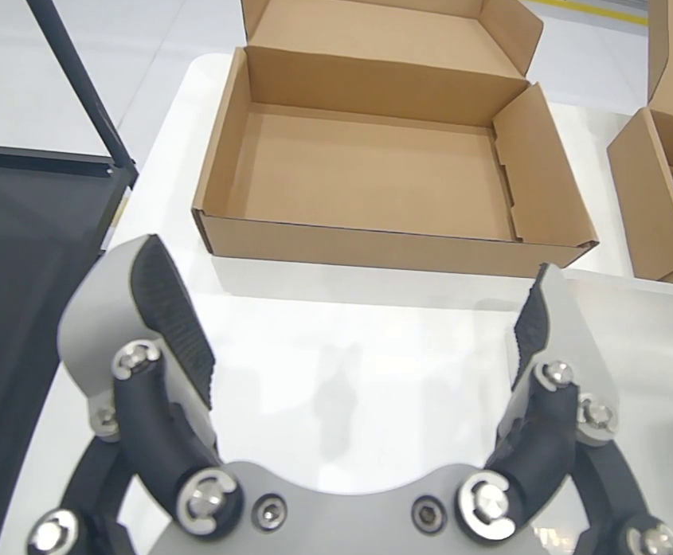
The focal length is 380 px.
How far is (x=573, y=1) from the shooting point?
1843 millimetres

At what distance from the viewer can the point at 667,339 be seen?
35.0 centimetres

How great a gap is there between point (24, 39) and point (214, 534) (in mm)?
1893

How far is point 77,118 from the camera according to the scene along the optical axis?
113.7 cm

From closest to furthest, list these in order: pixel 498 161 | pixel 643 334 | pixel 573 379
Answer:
pixel 573 379, pixel 643 334, pixel 498 161

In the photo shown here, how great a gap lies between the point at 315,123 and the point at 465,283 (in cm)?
23.6

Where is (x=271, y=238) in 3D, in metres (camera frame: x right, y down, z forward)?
(-0.051, -0.031, 0.300)

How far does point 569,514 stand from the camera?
0.279 metres

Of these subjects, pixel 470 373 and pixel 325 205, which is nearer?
pixel 470 373

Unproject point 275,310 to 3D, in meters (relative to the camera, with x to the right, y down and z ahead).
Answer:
(-0.051, 0.028, 0.321)

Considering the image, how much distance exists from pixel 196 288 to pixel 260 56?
9.59 inches

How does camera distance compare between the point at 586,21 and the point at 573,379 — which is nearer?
the point at 573,379

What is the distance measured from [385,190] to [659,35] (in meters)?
0.376

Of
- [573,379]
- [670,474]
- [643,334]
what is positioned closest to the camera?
[573,379]

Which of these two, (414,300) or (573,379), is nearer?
(573,379)

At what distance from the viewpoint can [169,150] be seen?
38.1cm

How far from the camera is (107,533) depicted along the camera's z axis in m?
0.076

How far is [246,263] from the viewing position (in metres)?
0.335

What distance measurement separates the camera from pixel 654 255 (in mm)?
357

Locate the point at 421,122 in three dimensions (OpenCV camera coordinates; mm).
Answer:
(101, -184, 439)

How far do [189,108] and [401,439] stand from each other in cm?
39.5

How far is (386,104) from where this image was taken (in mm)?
418

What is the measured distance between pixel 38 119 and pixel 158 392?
4.830ft
